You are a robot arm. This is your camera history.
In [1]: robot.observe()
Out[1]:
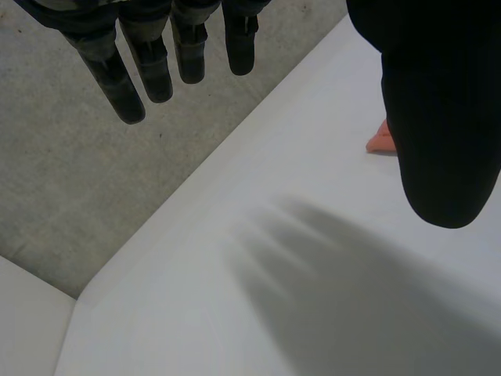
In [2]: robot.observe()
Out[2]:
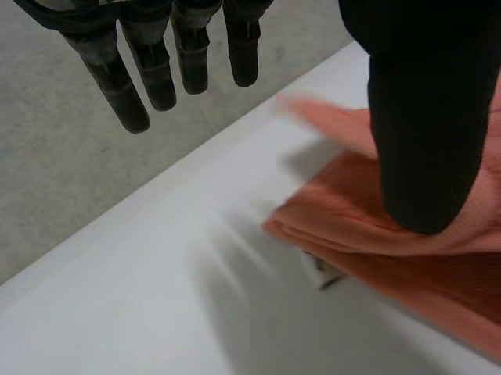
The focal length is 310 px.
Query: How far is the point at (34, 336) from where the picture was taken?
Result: 31.4 cm
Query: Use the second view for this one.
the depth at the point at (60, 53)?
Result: 52.5 cm
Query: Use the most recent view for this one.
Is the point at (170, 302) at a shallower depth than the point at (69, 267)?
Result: Yes
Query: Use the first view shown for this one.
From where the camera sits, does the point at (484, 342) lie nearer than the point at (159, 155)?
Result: Yes
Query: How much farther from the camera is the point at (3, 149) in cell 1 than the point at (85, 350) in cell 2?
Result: 28.5 cm
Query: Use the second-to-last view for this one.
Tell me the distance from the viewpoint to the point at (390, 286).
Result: 17.1 cm
